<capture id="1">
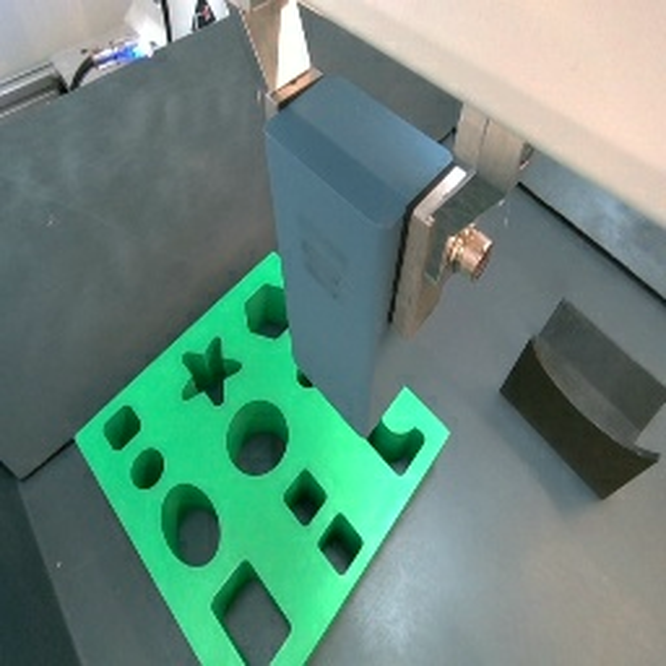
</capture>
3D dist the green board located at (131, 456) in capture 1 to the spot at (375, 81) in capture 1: 49 centimetres
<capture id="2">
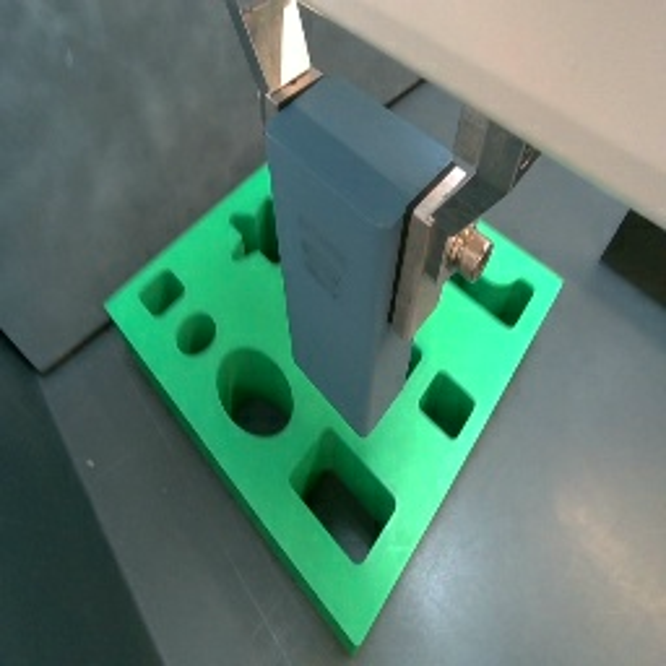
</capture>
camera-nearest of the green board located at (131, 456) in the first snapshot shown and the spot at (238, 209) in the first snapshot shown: the green board located at (131, 456) in the first snapshot shown
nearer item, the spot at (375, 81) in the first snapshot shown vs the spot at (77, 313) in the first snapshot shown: the spot at (77, 313) in the first snapshot shown
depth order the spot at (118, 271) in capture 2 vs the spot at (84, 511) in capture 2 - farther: the spot at (118, 271) in capture 2
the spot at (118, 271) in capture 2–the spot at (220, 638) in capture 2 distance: 22 centimetres
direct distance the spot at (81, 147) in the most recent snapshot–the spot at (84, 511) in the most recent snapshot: 20 centimetres
